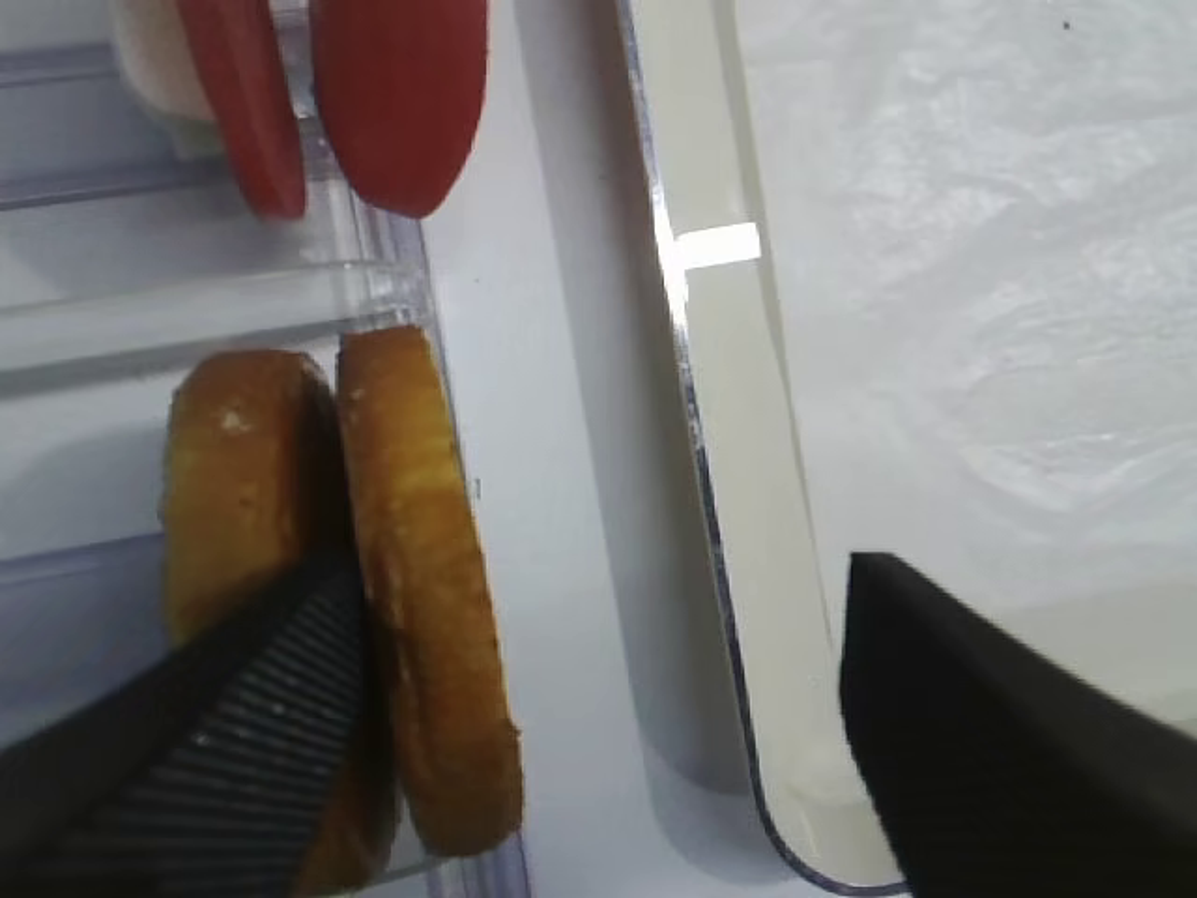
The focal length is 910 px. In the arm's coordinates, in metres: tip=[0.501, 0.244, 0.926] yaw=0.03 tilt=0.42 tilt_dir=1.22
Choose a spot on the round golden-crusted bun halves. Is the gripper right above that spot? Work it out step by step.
Round golden-crusted bun halves: pixel (419, 599)
Spot straight below the gripper: (529, 524)
Error right in the picture ≈ -0.025 m
Error up in the picture ≈ 0.002 m
Picture right, in the arm's axes = (cos(yaw), sin(yaw)) = (cos(0.03), sin(0.03)) = (1.000, 0.030)
Picture up, in the arm's axes = (-sin(yaw), cos(yaw)) = (-0.030, 1.000)
Move = error right × picture right + error up × picture up = -0.025 × (1.000, 0.030) + 0.002 × (-0.030, 1.000) = (-0.025, 0.001) m
Goal = tip + move = (0.501, 0.244) + (-0.025, 0.001) = (0.476, 0.245) m
Length of the move = √((-0.025)² + 0.001²) = 0.025 m
Lined up (within 0.02 m)? 0.025 ≥ 0.02, so no
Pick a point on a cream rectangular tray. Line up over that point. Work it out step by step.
Cream rectangular tray: pixel (721, 393)
Spot straight below the gripper: (529, 524)
Error right in the picture ≈ 0.049 m
Error up in the picture ≈ 0.033 m
Picture right, in the arm's axes = (cos(yaw), sin(yaw)) = (cos(0.03), sin(0.03)) = (1.000, 0.030)
Picture up, in the arm's axes = (-sin(yaw), cos(yaw)) = (-0.030, 1.000)
Move = error right × picture right + error up × picture up = 0.049 × (1.000, 0.030) + 0.033 × (-0.030, 1.000) = (0.048, 0.034) m
Goal = tip + move = (0.501, 0.244) + (0.048, 0.034) = (0.549, 0.278) m
Length of the move = √(0.048² + 0.034²) = 0.059 m
Already lined up (within 0.02 m)? 0.059 ≥ 0.02, so no
